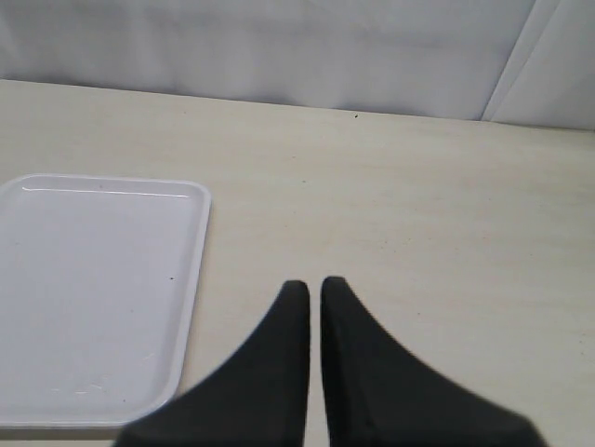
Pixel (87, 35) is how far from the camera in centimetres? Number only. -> 65.2
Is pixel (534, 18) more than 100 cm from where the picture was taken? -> Nope
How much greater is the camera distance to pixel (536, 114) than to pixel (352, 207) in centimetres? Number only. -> 19.2
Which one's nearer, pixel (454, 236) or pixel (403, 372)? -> pixel (403, 372)
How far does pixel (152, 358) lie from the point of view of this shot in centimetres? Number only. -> 33.4
